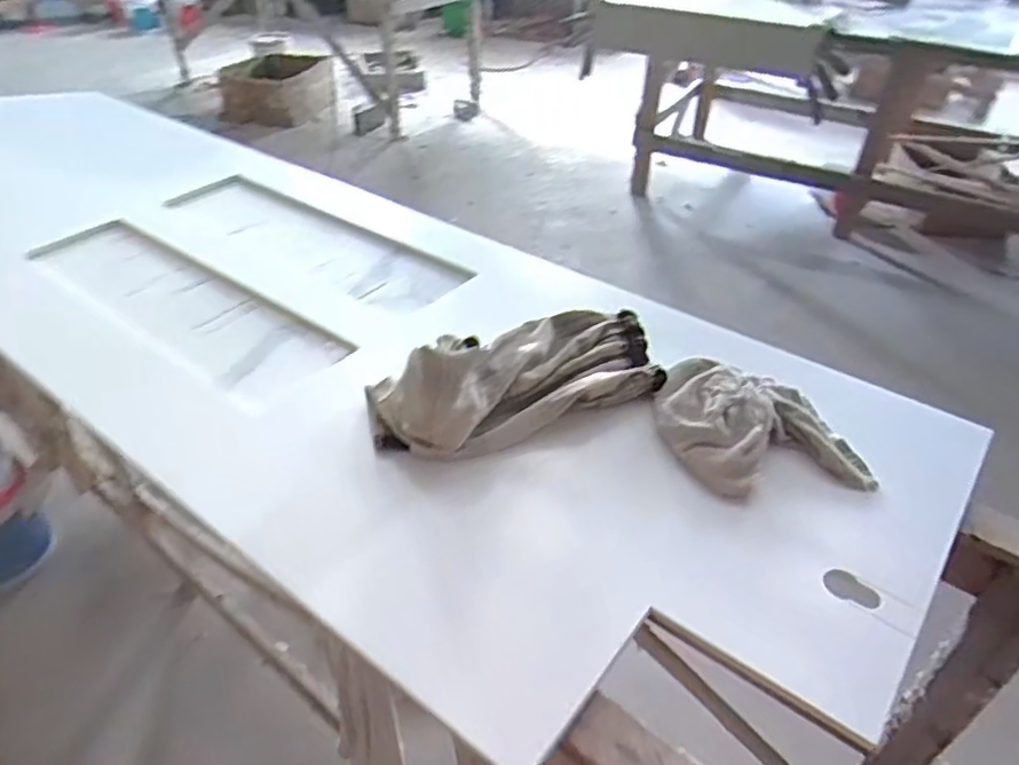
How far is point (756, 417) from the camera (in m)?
0.861
